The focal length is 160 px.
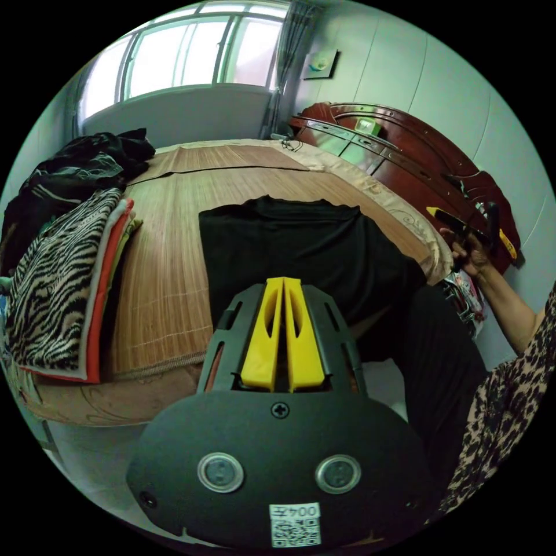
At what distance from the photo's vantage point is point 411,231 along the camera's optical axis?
25.75 inches

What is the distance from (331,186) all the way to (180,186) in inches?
29.41

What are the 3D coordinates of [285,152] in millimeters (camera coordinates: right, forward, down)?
(45, 1131, -1113)

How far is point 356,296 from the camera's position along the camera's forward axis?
33.2cm

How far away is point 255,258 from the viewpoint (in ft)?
1.103

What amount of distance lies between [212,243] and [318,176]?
836mm

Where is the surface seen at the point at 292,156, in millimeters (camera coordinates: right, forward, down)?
(98, 1075, -1018)

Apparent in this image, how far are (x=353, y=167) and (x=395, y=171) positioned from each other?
319mm

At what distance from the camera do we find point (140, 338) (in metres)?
0.202

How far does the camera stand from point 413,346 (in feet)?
1.156

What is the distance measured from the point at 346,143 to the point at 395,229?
101.6 centimetres

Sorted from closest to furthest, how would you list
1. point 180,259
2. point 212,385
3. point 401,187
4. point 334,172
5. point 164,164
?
point 212,385
point 180,259
point 164,164
point 401,187
point 334,172

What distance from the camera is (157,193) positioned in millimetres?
465

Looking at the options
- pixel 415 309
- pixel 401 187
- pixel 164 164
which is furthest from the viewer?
pixel 401 187

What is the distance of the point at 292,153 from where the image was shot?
1150 millimetres

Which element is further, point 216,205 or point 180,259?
point 216,205

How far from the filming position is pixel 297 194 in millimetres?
612

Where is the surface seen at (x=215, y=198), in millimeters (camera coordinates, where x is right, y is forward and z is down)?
(-220, 492, -292)

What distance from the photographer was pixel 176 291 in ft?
0.878

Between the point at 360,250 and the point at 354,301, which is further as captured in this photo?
the point at 360,250

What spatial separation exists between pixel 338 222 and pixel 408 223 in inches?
21.57

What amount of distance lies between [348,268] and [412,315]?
26.4cm

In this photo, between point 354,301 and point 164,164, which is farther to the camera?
point 164,164
